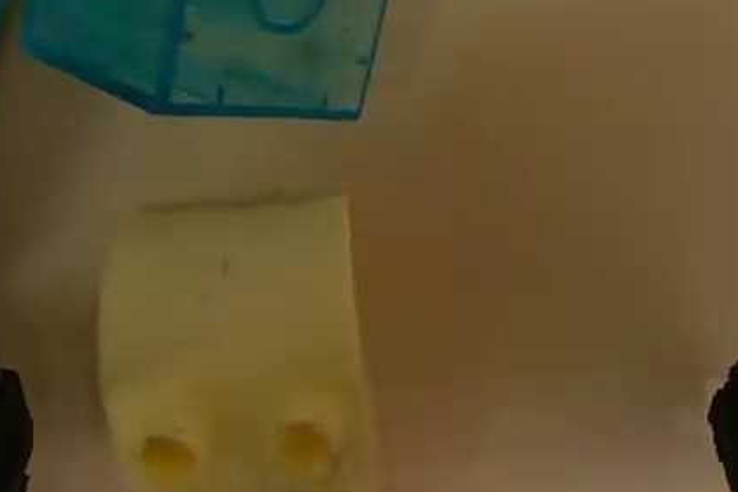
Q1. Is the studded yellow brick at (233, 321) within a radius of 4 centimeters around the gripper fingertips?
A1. yes

